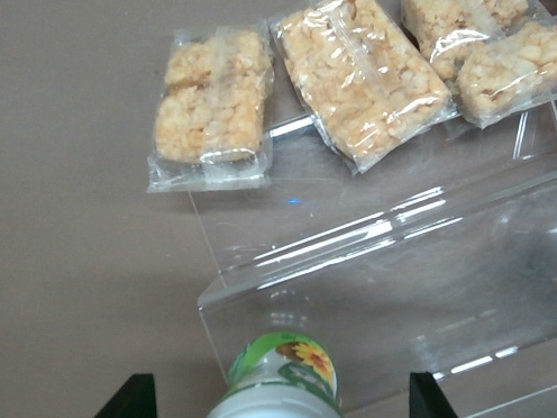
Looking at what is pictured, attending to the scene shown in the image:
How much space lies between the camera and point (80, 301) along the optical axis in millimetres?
305

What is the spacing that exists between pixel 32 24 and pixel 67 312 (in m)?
0.197

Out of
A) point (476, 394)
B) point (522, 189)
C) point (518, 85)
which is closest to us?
point (522, 189)

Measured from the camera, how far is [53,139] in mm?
307

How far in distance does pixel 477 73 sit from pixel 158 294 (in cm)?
24.4

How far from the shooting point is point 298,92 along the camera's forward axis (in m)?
0.271

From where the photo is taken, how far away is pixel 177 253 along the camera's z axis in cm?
30.0

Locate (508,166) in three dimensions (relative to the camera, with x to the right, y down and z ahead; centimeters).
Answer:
(15.5, -2.9, 28.1)

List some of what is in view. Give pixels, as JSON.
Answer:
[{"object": "clear acrylic stand", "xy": [421, 283]}]

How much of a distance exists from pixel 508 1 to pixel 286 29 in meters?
0.132

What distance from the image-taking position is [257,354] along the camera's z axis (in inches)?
7.33

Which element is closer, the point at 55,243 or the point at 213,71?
the point at 213,71

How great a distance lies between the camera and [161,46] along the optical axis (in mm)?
302

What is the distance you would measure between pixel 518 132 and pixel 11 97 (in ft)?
1.122

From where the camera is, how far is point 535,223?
204mm

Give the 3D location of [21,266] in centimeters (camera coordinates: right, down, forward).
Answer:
(-17.5, 4.0, 30.8)

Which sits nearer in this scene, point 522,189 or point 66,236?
point 522,189

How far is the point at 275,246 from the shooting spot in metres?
0.293
